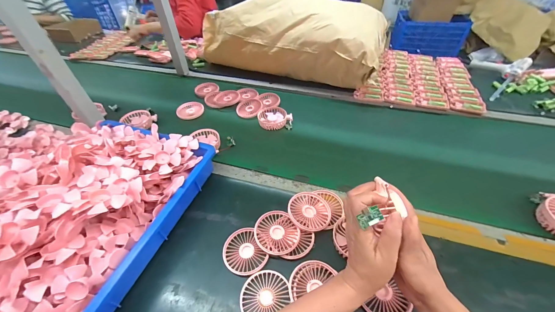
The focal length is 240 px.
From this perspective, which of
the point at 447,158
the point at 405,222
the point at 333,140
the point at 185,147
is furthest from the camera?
the point at 447,158

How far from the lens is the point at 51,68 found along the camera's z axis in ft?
1.762

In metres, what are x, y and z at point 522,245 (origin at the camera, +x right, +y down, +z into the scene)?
(0.440, 0.161, 0.425)

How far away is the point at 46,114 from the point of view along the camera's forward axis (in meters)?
0.855

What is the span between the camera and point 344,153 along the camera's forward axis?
0.671 m

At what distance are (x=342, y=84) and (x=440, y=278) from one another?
664 millimetres

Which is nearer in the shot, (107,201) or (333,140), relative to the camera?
(107,201)

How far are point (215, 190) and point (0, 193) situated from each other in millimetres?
359

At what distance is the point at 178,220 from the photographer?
0.499 m

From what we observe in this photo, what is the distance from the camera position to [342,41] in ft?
2.466

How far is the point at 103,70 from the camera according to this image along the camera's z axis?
102.9cm

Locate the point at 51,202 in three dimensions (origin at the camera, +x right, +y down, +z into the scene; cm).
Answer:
(-36.1, 7.4, 37.8)

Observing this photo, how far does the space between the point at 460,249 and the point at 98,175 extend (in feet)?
2.236

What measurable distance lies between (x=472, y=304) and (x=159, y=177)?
611mm

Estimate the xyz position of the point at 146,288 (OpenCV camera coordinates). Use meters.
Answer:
(-0.237, 0.238, 0.428)

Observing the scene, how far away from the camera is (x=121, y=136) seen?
0.602 metres

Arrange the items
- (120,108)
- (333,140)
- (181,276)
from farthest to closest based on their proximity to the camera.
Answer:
1. (120,108)
2. (333,140)
3. (181,276)

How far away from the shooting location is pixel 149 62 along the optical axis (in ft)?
3.588

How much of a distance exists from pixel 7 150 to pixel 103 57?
2.186ft

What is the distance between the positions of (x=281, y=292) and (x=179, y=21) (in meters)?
1.231

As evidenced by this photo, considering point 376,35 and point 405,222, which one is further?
point 376,35

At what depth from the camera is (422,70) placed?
0.895 meters

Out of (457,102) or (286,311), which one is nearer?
(286,311)
